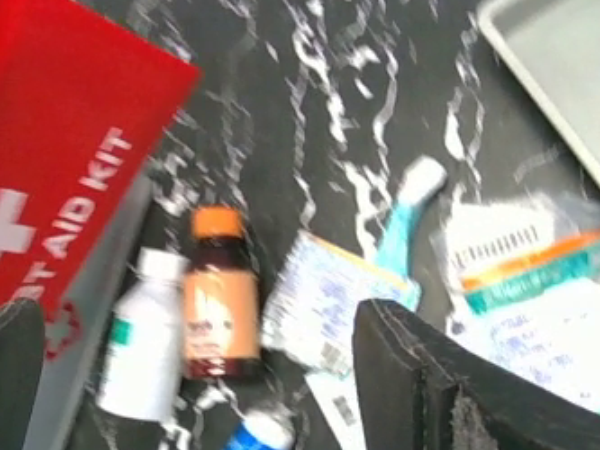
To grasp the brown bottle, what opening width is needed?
4.1cm

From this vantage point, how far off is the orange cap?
The camera is 41.9cm from the orange cap.

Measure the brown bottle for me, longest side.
9.9cm end to end.

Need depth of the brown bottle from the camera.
The camera is 40.1cm from the brown bottle.

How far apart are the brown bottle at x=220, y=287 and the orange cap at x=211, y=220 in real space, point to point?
~4.2cm

